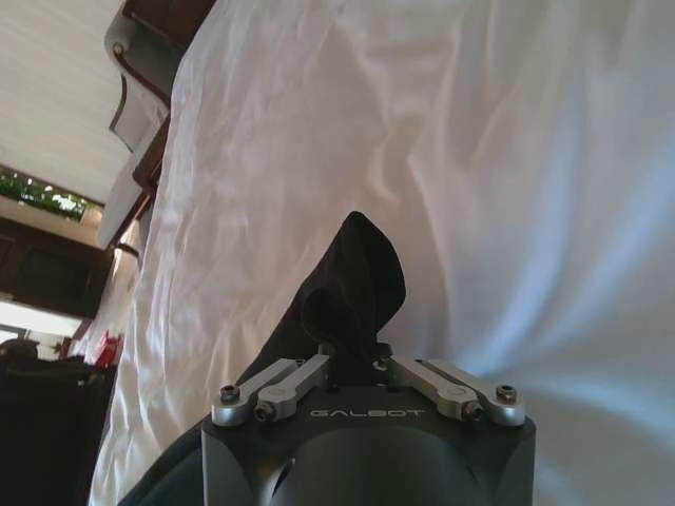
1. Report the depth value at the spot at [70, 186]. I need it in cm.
405.5 centimeters.
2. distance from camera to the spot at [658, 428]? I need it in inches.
6.2 inches.
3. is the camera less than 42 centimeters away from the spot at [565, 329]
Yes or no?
Yes.
